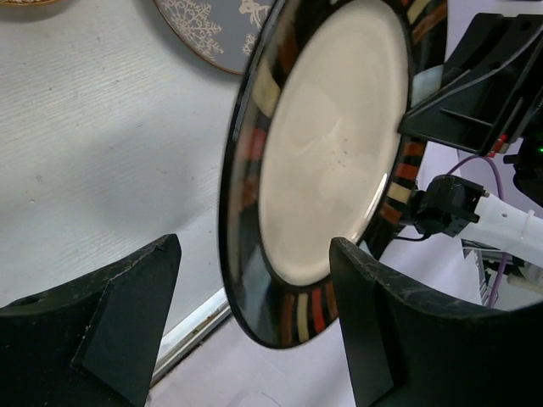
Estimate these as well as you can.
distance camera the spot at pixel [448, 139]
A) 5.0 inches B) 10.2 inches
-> B) 10.2 inches
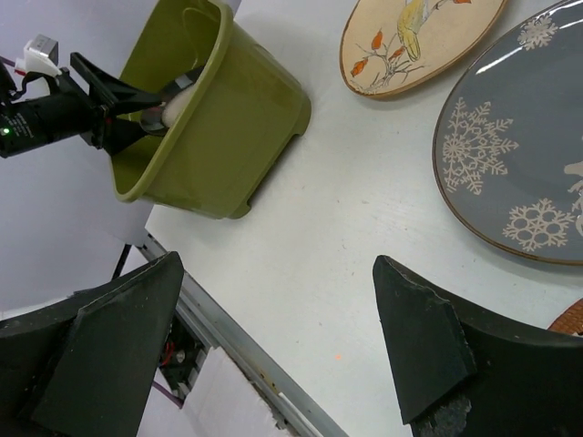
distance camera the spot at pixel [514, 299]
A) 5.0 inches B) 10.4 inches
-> B) 10.4 inches
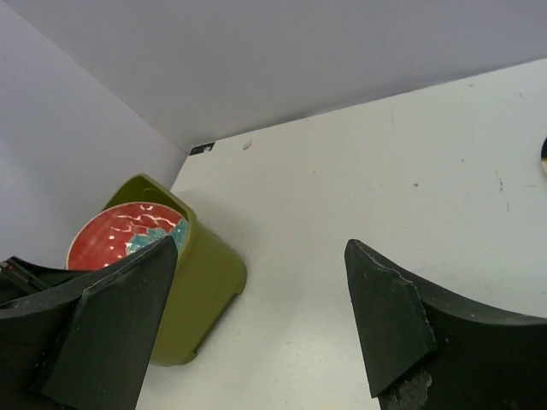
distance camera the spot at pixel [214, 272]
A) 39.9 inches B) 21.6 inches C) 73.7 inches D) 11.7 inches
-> B) 21.6 inches
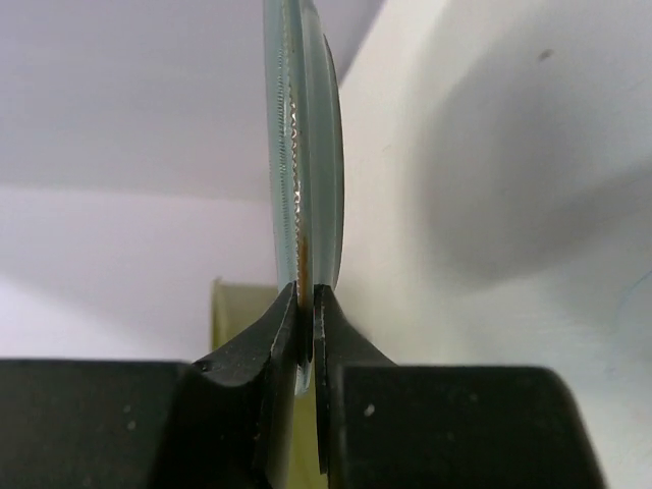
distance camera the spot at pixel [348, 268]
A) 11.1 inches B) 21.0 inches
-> B) 21.0 inches
